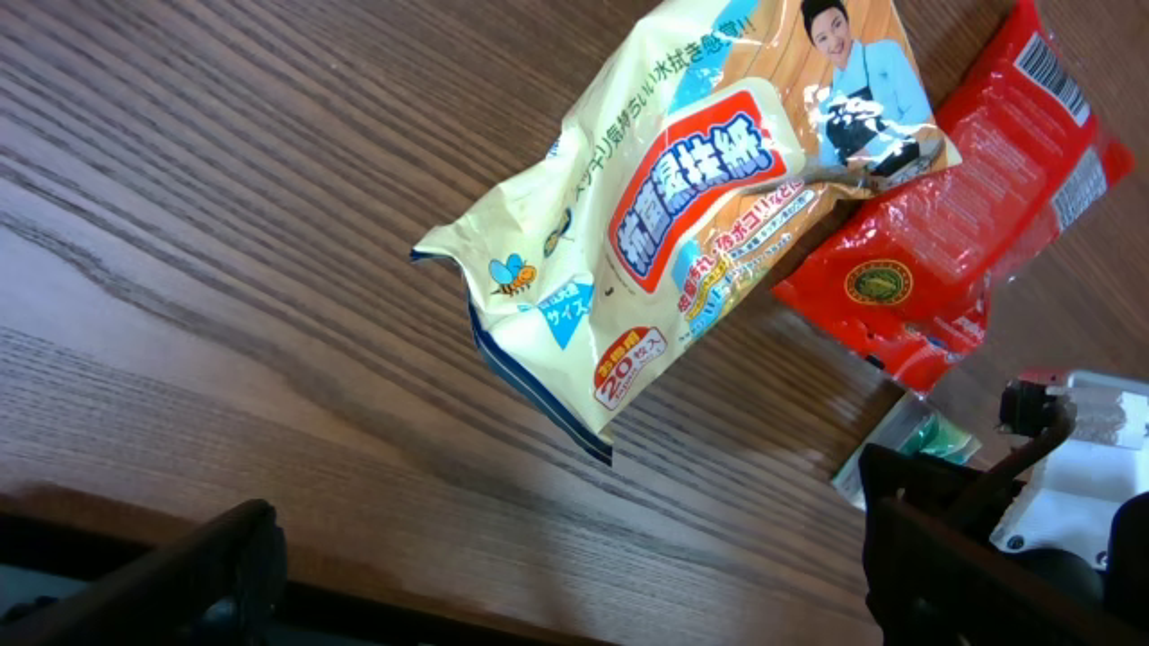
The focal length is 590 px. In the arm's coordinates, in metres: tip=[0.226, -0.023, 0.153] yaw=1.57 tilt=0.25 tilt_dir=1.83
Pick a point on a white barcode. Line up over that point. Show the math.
White barcode: pixel (1038, 65)
Spot straight below the gripper: (489, 288)
Offset right in the picture ≈ 0.239 m
Offset up in the picture ≈ 0.078 m
Picture right, in the arm's axes = (cos(yaw), sin(yaw)) = (cos(1.57), sin(1.57)) = (0.001, 1.000)
Picture up, in the arm's axes = (-sin(yaw), cos(yaw)) = (-1.000, 0.001)
Move = offset right × picture right + offset up × picture up = 0.239 × (0.001, 1.000) + 0.078 × (-1.000, 0.001) = (-0.078, 0.239) m
Target = tip + move = (0.226, -0.023) + (-0.078, 0.239) = (0.148, 0.216) m
Length of the move = √((-0.078)² + 0.239²) = 0.251 m
Lined up to begin with (within 0.02 m)? 0.251 ≥ 0.02, so no
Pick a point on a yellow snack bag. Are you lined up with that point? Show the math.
Yellow snack bag: pixel (751, 117)
Spot straight below the gripper: (489, 288)
Offset right in the picture ≈ 0.098 m
Offset up in the picture ≈ 0.058 m
Picture right, in the arm's axes = (cos(yaw), sin(yaw)) = (cos(1.57), sin(1.57)) = (0.001, 1.000)
Picture up, in the arm's axes = (-sin(yaw), cos(yaw)) = (-1.000, 0.001)
Move = offset right × picture right + offset up × picture up = 0.098 × (0.001, 1.000) + 0.058 × (-1.000, 0.001) = (-0.058, 0.098) m
Target = tip + move = (0.226, -0.023) + (-0.058, 0.098) = (0.168, 0.075) m
Length of the move = √((-0.058)² + 0.098²) = 0.114 m
Lined up (within 0.02 m)? 0.114 ≥ 0.02, so no
